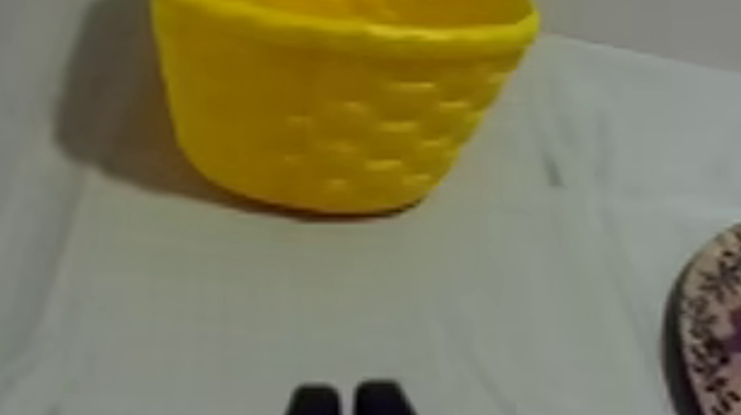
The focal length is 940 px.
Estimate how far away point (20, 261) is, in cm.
41.2
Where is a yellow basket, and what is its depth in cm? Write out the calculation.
Position in the image: (353, 97)
Edges: (152, 6), (505, 77)
Size in pixels = √((505 − 152)² + (77 − 6)²) = 360 px
Real size ≈ 16.9 cm
Depth = focal length × real size / size in pixels = 940 × 16.9 / 360 = 44.1 cm
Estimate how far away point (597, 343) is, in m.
0.438
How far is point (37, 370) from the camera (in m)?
0.363
